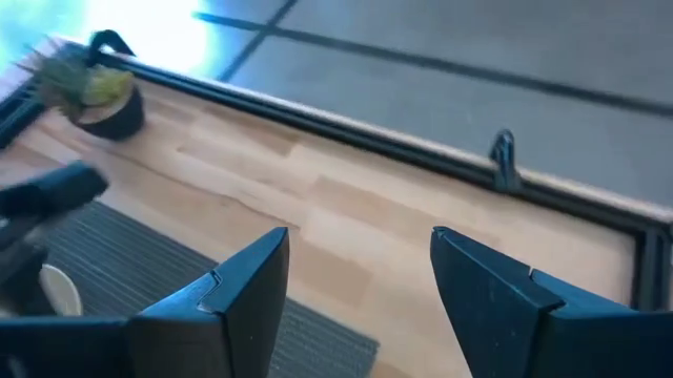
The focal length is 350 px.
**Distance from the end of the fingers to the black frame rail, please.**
~371 millimeters.

